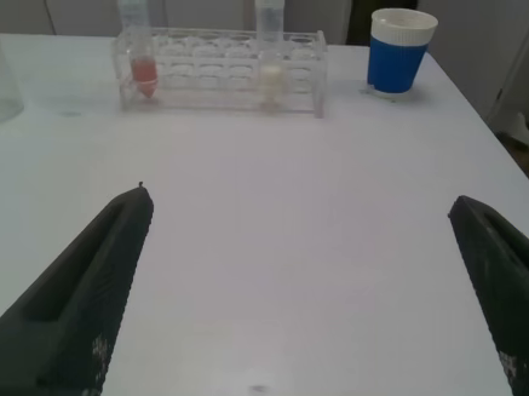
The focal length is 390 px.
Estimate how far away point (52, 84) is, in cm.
51.4
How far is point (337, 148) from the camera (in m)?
0.420
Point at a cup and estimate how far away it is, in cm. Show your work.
Position in the image: (404, 26)
Endpoints: (370, 51), (422, 55)
Size in the image = √((422 - 370)² + (55 - 51)²) = 52 px
Real size ≈ 6.1 cm
Distance = focal length · real size / size in the image = 390 · 6.1 / 52 = 45.8 cm
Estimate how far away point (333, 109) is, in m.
0.483
